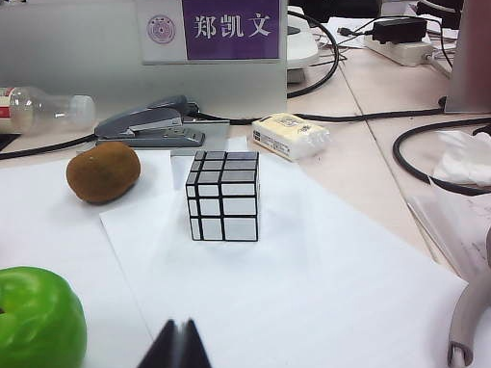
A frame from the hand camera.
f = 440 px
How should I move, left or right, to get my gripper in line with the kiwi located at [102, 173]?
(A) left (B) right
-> A
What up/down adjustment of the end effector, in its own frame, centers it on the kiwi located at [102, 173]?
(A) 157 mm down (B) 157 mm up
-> A
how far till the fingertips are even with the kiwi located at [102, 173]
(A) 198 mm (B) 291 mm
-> B
